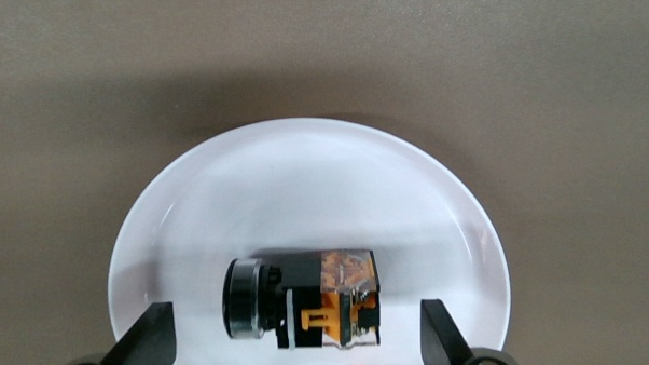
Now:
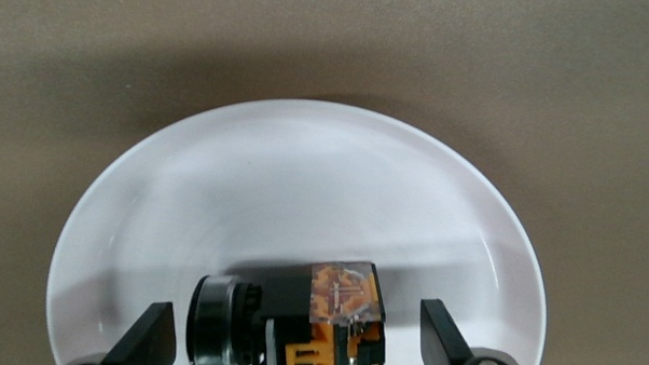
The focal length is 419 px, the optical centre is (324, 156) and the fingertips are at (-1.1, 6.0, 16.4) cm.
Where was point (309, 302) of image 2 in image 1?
[319, 278]
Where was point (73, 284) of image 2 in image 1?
[128, 265]
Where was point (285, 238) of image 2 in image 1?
[299, 228]
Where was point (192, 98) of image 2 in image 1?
[226, 116]
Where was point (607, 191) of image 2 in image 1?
[561, 192]
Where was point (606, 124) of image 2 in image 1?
[558, 138]
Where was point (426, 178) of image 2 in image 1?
[413, 181]
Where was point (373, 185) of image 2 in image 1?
[371, 185]
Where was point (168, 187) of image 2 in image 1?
[206, 188]
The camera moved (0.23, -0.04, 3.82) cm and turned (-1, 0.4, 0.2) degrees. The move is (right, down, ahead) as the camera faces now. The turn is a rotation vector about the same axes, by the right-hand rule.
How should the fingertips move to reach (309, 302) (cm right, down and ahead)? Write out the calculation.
In image 1: (319, 278)
Lens distortion: small
Without the rotation = (319, 278) rotated by (1, -0.4, -0.2) degrees = (317, 270)
Disparity in y = 270 - 302 = -32 px
Pixels from centre = 270 - 156 = 114 px
Depth = (focal length × move down - pixels from centre × move ahead) / disparity = (419 × (-0.04) - 114 × 3.82) / (-32) = (-16.76 - 435.48) / (-32) = -452.24 / (-32) = 14.1 cm
Right of the camera = (x - centre x) × depth / focal length = (309 - 324) × 14.1 / 419 = -0.5 cm
Down from the camera = (y - centre y) × depth / focal length = (302 - 156) × 14.1 / 419 = 4.9 cm
Offset = (right, down, depth) - fingertips = (-0.5, 4.9, 14.1) - (-1.1, 6.0, 16.4) = (0.6, -1.1, -2.3) cm
Would the fingertips close on that exact spot? maybe
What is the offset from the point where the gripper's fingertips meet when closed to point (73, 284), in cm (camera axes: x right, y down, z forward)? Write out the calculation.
In image 1: (128, 265)
Lens distortion: small
Without the rotation = (128, 265) rotated by (1, -0.4, -0.2) degrees = (126, 258)
Disparity in x = 126 - 73 = 53 px
Pixels from centre = 126 - 324 = -198 px
Depth = (focal length × move right - pixels from centre × move ahead) / disparity = (419 × 0.23 - (-198) × 3.82) / 53 = (96.37 - (-756.36)) / 53 = 852.73 / 53 = 16.1 cm
Right of the camera ≈ -9.8 cm
Down from the camera ≈ 5.0 cm
Offset = (right, down, depth) - fingertips = (-9.8, 5.0, 16.1) - (-1.1, 6.0, 16.4) = (-8.7, -1.0, -0.3) cm
Would the fingertips close on that exact spot? no
